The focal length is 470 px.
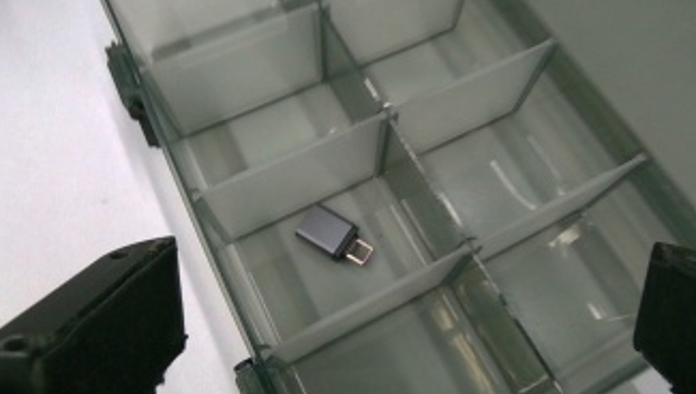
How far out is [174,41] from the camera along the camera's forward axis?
20.5cm

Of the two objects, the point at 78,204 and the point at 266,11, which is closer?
the point at 78,204

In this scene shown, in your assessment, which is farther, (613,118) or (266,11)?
(266,11)

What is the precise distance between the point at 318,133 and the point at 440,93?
0.191 ft

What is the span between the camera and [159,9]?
0.622 ft

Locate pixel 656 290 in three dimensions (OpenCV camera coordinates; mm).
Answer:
(54, 16, 79)

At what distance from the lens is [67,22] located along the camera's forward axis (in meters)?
0.212

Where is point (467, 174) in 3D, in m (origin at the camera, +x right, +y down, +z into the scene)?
(0.047, -0.009, 0.182)

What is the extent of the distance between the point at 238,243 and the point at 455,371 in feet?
0.290

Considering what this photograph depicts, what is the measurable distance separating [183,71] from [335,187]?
65 millimetres

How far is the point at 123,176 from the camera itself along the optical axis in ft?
0.599

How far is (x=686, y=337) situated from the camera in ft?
0.242

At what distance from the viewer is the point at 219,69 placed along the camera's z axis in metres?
0.164

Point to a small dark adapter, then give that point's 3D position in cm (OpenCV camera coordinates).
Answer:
[333, 232], at (-0.5, 1.3, 16.5)

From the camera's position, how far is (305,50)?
0.176m

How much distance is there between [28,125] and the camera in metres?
0.191

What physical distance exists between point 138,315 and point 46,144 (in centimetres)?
15.1

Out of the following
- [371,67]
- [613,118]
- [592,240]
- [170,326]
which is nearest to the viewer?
[170,326]
